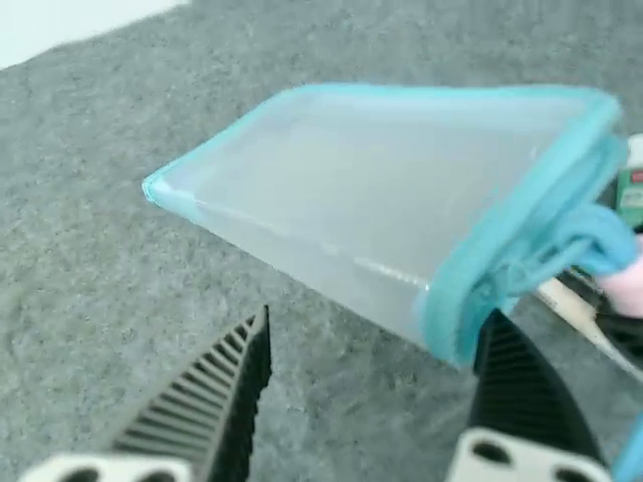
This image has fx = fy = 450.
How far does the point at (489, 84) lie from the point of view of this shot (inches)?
10.2 inches
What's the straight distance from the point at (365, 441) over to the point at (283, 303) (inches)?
3.0 inches
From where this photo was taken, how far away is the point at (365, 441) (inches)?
8.0 inches
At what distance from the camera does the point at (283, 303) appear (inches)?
9.2 inches
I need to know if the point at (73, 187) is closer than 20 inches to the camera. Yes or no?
yes
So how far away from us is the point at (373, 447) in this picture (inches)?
7.9 inches
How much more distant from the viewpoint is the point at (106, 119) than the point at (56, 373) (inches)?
2.8 inches
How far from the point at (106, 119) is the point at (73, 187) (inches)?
2.1 inches
